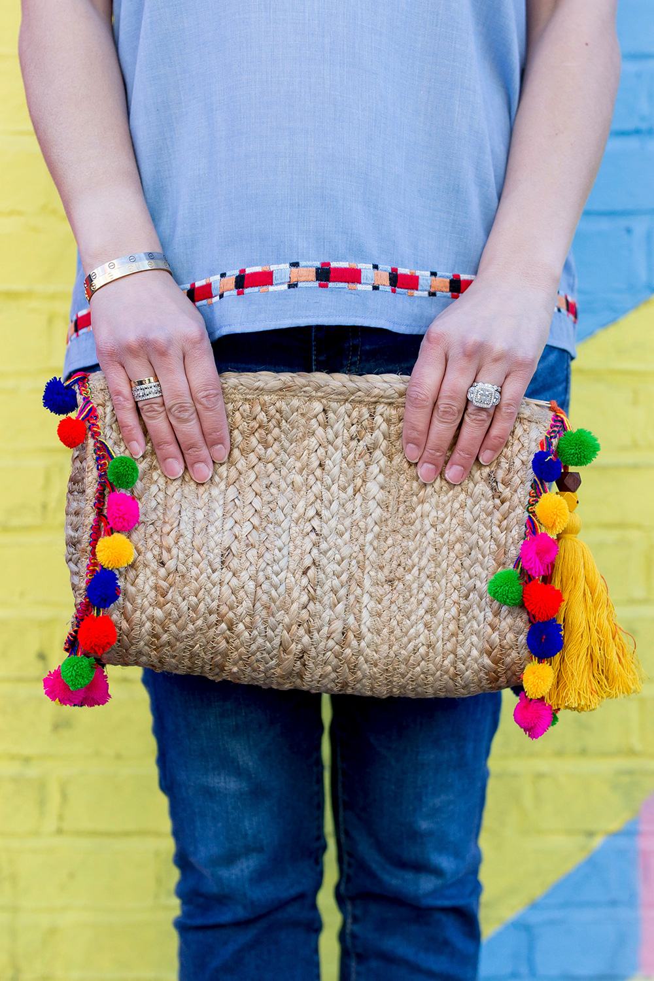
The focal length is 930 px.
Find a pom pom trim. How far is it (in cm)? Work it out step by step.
Position in the image: (96, 575)
Opposite edges: (87, 375), (90, 704)
Apparent size = √((90 − 87)² + (704 − 375)²) = 329 px
True size ≈ 25.3 cm
Depth = focal length × true size / apparent size = 930 × 25.3 / 329 = 71.5 cm
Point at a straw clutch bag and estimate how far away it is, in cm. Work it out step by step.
Position in the image: (311, 549)
Opposite edges: (68, 537), (554, 556)
Apparent size = √((554 − 68)² + (556 − 537)²) = 486 px
True size ≈ 37.4 cm
Depth = focal length × true size / apparent size = 930 × 37.4 / 486 = 71.6 cm
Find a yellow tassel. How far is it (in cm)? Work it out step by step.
Position in the image: (588, 632)
Opposite edges: (571, 514), (598, 704)
Apparent size = √((598 − 571)² + (704 − 514)²) = 192 px
True size ≈ 14.9 cm
Depth = focal length × true size / apparent size = 930 × 14.9 / 192 = 72.2 cm
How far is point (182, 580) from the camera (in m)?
0.711
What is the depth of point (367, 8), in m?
0.707
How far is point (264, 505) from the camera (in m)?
0.719
